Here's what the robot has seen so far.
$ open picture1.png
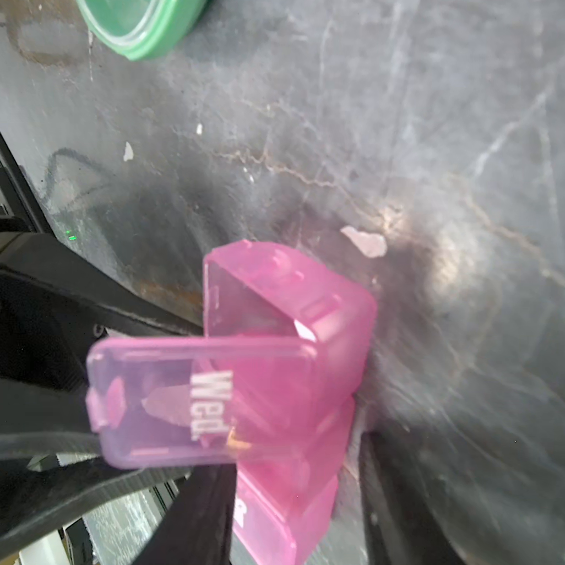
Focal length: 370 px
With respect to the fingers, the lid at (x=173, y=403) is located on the left.
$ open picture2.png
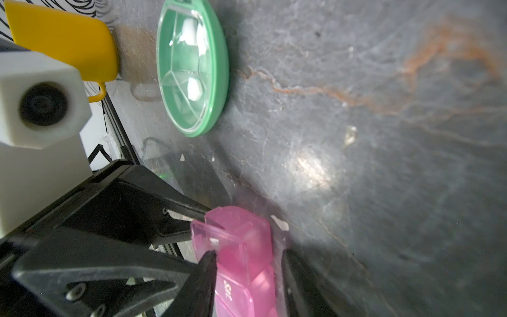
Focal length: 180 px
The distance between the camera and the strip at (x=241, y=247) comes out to 8cm.
